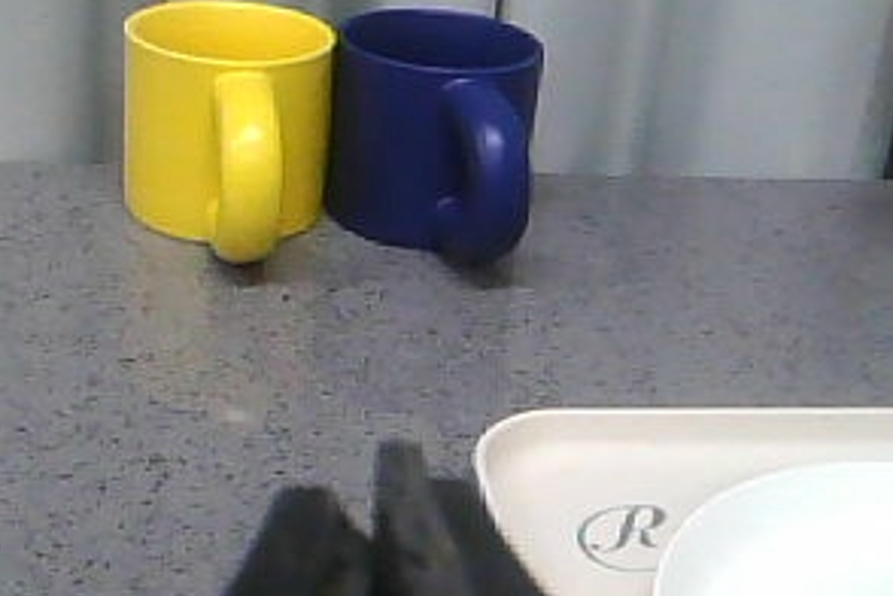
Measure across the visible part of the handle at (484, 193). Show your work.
Real span ≈ 7.0 cm
Opposite edges: (481, 263), (490, 87)
Span in pixels = √((490 − 481)² + (263 − 87)²) = 176 px
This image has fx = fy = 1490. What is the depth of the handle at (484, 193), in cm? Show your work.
Depth = focal length × real span / span in pixels = 1490 × 7.0 / 176 = 59.3 cm
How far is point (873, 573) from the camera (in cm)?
43.7
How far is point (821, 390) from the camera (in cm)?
54.1
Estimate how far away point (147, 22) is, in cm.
63.5
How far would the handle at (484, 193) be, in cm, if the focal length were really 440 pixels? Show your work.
Depth = focal length × real span / span in pixels = 440 × 7.0 / 176 = 17.5 cm
